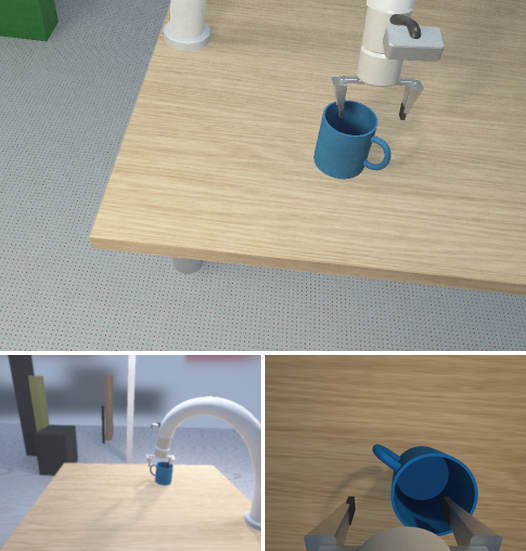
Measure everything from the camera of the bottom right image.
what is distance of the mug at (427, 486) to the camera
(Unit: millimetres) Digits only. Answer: 258
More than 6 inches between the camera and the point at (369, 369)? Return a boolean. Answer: true
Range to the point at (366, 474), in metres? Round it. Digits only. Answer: 0.26
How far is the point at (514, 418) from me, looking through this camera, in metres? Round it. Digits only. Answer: 0.25
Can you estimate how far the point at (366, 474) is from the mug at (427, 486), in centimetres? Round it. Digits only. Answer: 9
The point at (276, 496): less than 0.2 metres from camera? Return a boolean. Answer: false
